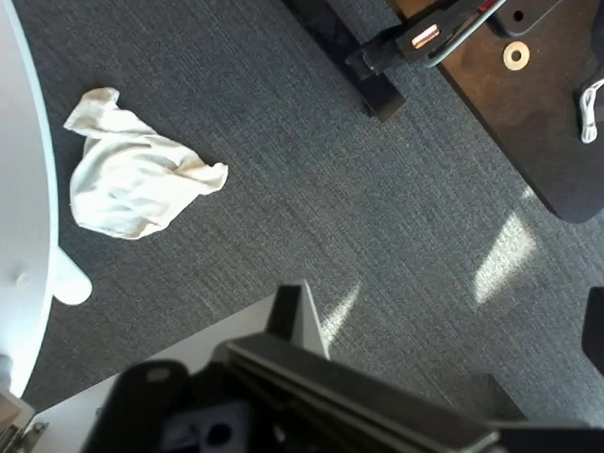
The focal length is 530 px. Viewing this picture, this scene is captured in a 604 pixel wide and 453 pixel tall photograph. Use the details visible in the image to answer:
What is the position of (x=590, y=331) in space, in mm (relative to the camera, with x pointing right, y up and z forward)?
(86, -31, 151)

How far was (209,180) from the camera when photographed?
1202 mm

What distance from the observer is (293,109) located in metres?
1.192

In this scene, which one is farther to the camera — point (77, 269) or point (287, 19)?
point (77, 269)

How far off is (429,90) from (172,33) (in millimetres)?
571

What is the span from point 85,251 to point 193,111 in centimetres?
40.1

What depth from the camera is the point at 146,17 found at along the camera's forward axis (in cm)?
112.6

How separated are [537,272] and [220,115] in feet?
2.864

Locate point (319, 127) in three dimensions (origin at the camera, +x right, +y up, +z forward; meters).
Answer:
(0.041, 0.225, 1.205)

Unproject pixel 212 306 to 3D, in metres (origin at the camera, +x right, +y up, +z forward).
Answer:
(-0.212, -0.193, 1.292)

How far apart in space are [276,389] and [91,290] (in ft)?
4.149

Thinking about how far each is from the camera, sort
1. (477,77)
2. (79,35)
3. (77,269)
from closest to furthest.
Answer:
1. (477,77)
2. (79,35)
3. (77,269)

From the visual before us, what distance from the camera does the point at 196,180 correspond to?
1.197m

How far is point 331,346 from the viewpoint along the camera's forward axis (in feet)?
4.392

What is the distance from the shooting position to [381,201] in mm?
1257

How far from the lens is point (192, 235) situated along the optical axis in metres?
1.247

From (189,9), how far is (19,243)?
789mm

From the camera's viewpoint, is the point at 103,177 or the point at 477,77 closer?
the point at 477,77

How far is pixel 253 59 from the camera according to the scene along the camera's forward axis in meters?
1.160

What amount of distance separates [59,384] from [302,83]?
0.916 m

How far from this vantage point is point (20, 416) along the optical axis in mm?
441

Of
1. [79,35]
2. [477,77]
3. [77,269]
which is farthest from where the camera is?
[77,269]

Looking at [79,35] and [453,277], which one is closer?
[79,35]
